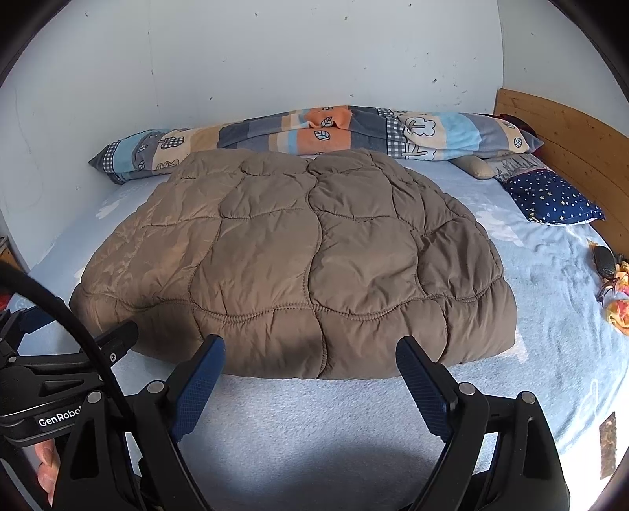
Question: Can you tell how far pixel (421,363) is from the camera (centimetres)? Round it.
Answer: 9 cm

Question: Distance of pixel (280,391) relative to pixel (460,181) (centimetres)? Round it.
Answer: 73 cm

Question: Estimate, in the real 3D scene, the distance from pixel (475,291) to pixel (370,211). Report lengths in centimetres. Round it.
Answer: 12 cm

Question: whether pixel (475,291) is farther from the viewer than pixel (370,211)
Answer: No

Question: Of pixel (280,391) and pixel (460,181), which has the smaller depth?
Answer: Pixel (280,391)

Question: Check which of pixel (209,346) and pixel (165,118) is farther from the camera.
Answer: Pixel (165,118)

